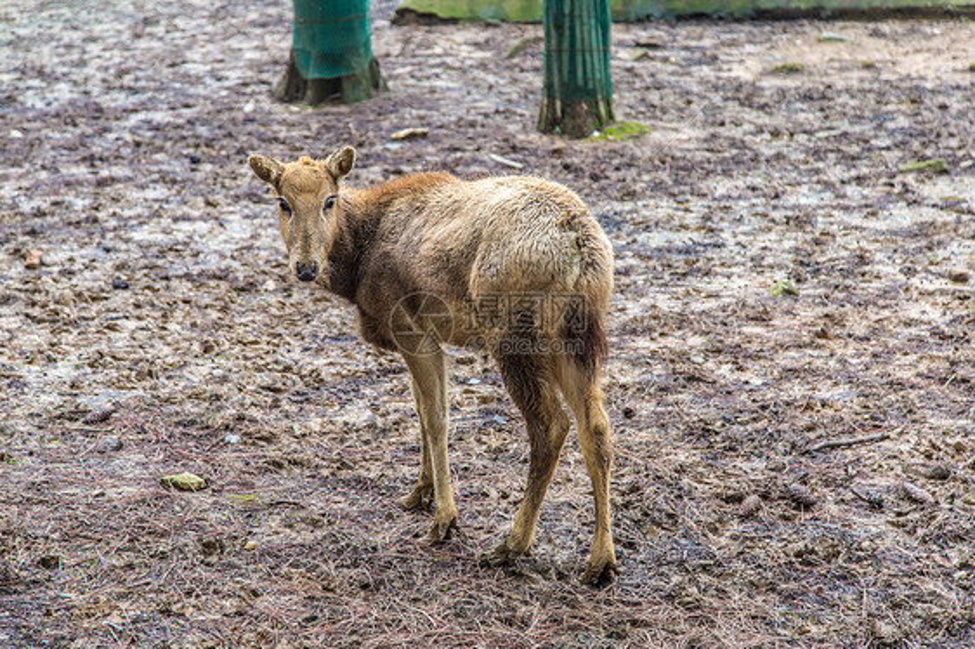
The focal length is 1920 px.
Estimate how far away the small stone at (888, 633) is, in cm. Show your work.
Opposite edges: (871, 634), (902, 635)
Physical size ≈ 14.8 cm
Size in pixels = √((902 - 871)² + (635 - 634)²) = 31 px
Depth = focal length × physical size / size in pixels = 1920 × 14.8 / 31 = 916.6 cm
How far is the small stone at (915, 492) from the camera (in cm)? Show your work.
Opposite edges: (901, 487), (933, 503)
Physical size ≈ 21.0 cm
Size in pixels = √((933 - 901)² + (503 - 487)²) = 36 px
Depth = focal length × physical size / size in pixels = 1920 × 21.0 / 36 = 1120.0 cm
